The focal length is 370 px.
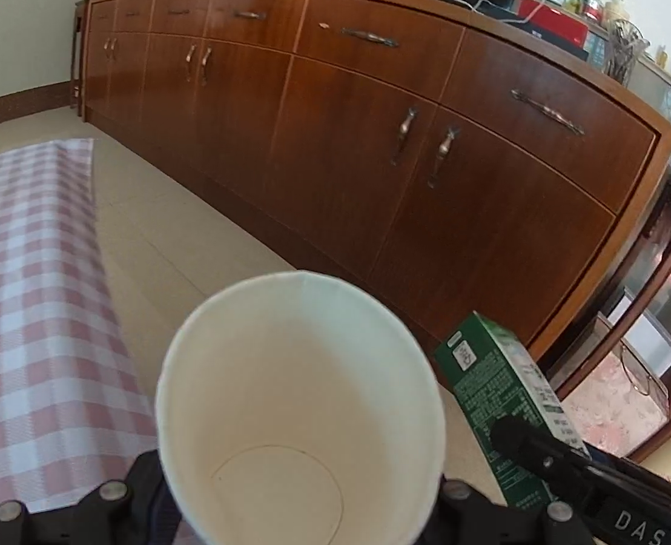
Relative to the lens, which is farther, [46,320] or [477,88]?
[477,88]

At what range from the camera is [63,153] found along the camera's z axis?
338 millimetres

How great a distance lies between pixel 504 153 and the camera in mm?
601

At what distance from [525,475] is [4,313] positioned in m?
0.294

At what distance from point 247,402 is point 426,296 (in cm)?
73.2

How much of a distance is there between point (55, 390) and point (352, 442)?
13.9cm

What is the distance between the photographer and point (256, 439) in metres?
0.116

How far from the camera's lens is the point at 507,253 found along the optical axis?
2.163 ft

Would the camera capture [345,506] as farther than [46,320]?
No

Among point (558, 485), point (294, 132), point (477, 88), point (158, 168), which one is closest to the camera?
point (558, 485)

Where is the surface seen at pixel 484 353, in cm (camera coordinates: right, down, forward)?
(8.0, 4.0, 18.1)

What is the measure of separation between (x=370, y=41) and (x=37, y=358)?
0.785 meters

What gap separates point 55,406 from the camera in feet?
0.408

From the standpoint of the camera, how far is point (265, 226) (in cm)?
105.5

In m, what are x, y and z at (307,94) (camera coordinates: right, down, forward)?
(-0.053, -0.423, 0.806)

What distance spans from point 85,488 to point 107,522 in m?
0.080

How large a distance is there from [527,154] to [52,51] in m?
2.646

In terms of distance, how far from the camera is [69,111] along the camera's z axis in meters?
1.803

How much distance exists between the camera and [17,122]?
157.4 centimetres

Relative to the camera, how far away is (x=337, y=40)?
2.326ft

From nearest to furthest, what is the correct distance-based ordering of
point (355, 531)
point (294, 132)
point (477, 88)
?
point (355, 531), point (477, 88), point (294, 132)

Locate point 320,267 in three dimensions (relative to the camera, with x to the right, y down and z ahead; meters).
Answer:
(-0.039, -0.014, 0.973)

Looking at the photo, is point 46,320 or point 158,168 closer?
point 46,320
